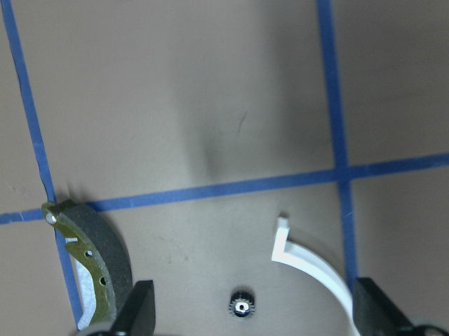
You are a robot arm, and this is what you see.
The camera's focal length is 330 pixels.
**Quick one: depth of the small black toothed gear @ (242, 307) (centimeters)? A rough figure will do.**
27

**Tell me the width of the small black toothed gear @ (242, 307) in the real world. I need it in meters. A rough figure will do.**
0.02

